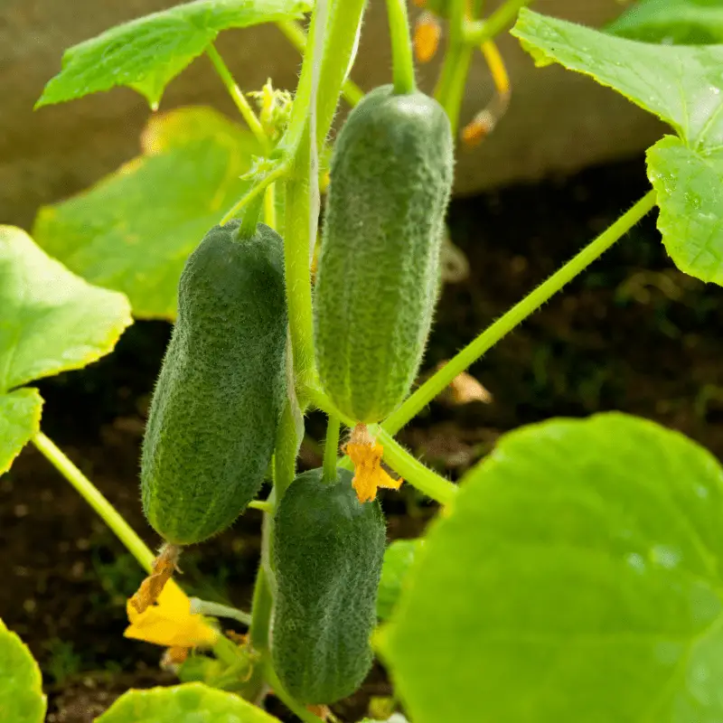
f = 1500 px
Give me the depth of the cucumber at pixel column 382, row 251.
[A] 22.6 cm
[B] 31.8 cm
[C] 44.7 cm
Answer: C
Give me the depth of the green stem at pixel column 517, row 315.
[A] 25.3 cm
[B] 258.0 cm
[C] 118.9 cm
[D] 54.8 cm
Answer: D
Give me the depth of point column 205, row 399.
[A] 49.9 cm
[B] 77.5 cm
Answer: A
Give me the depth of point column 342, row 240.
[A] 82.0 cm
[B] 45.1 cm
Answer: B
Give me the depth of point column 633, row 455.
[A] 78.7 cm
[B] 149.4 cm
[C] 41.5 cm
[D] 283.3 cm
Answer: C
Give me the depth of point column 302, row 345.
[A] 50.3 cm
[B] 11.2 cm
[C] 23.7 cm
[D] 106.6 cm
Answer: A
